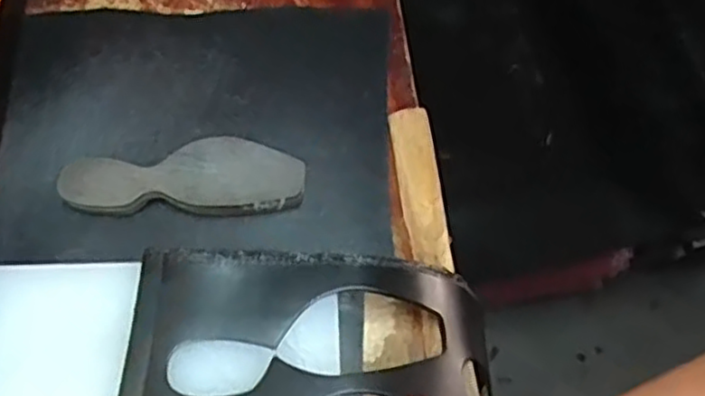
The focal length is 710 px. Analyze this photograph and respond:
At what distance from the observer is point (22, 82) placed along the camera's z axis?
26.78 inches

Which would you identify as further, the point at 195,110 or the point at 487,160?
the point at 487,160

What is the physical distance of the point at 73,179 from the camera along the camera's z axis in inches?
23.31

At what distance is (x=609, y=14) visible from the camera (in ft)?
4.715

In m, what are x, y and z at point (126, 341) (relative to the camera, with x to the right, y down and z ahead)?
(-0.160, 0.102, 0.501)

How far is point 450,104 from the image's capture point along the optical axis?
130.9 cm

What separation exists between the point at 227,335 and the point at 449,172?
82.9 cm

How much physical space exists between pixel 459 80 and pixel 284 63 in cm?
70.1

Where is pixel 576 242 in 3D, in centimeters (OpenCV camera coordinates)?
(40.9, 8.2, 129.2)

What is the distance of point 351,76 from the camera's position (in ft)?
2.252

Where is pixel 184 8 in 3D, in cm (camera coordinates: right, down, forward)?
(-17.2, -19.5, 72.7)

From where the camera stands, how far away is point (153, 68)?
69.0 centimetres

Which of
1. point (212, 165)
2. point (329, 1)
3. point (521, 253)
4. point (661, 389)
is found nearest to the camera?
point (661, 389)

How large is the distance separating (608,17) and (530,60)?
208 mm

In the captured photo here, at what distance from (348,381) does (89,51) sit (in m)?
0.427

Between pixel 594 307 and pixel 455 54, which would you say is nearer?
pixel 455 54

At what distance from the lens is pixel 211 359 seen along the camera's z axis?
1.633 ft

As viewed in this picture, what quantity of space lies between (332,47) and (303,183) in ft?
0.556

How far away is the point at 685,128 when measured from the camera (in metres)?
1.339

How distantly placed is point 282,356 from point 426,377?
4.12 inches

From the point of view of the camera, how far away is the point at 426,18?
52.42 inches

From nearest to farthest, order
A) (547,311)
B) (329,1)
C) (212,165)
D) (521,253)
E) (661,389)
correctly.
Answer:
1. (661,389)
2. (212,165)
3. (329,1)
4. (521,253)
5. (547,311)
